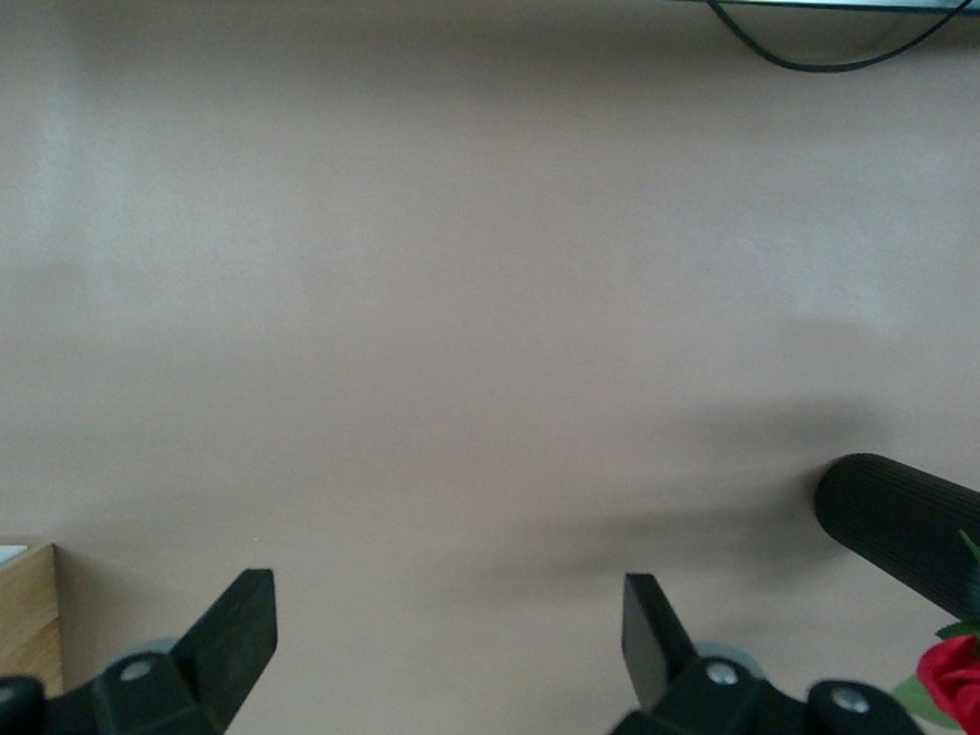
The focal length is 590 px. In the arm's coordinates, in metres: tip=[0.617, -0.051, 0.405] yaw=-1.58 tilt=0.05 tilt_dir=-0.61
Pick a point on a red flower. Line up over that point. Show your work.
Red flower: at (947, 672)
Spot straight below the gripper: (467, 400)
Error right in the image: about 0.251 m
Error up in the image: about -0.112 m
Image right, in the arm's axes = (cos(yaw), sin(yaw)) = (cos(-1.58), sin(-1.58)) = (-0.009, -1.000)
Image up, in the arm's axes = (-sin(yaw), cos(yaw)) = (1.000, -0.009)
Move = error right * image right + error up * image up = 0.251 * (-0.009, -1.000) + (-0.112) * (1.000, -0.009) = (-0.114, -0.250) m
Goal = tip + move = (0.617, -0.051) + (-0.114, -0.250) = (0.503, -0.301) m
Distance to move = sqrt((-0.114)^2 + (-0.250)^2) = 0.275 m
Lined up already (within 0.02 m)? 0.275 >= 0.02, so no
